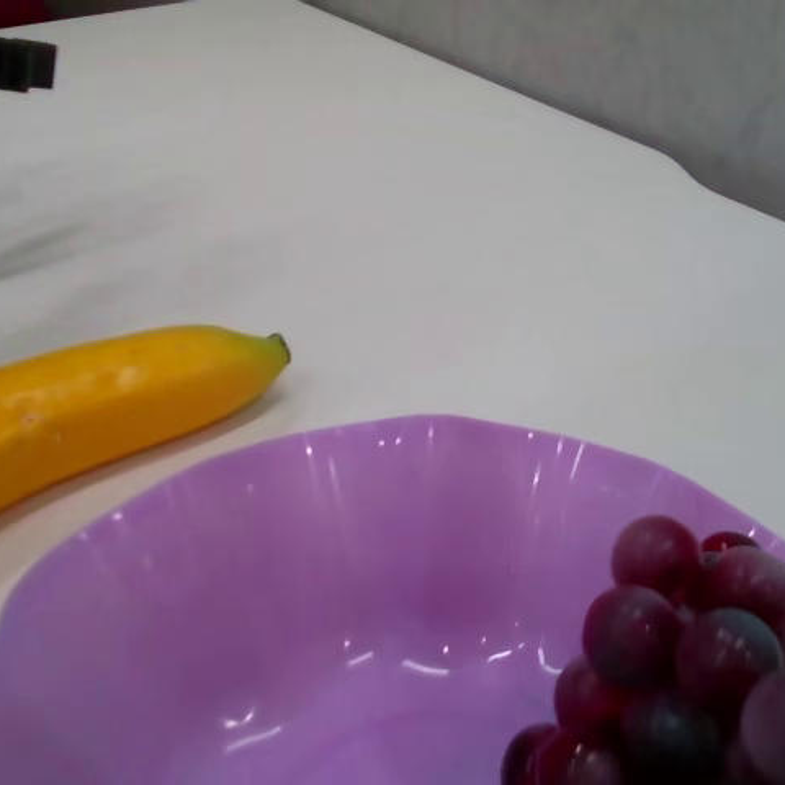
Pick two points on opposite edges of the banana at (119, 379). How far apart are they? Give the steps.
True span ≈ 4.0 cm
Endpoints: (103, 340), (147, 447)
Apparent span = √((147 − 103)² + (447 − 340)²) = 116 px
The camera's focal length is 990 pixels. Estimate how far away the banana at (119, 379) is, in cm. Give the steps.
Depth = focal length × true span ÷ apparent span = 990 × 4.0 ÷ 116 = 34.1 cm
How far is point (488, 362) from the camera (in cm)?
43.2
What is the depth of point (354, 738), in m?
0.266
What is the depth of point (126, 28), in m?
0.745
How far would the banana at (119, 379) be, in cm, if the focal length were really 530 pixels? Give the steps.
Depth = focal length × true span ÷ apparent span = 530 × 4.0 ÷ 116 = 18.3 cm
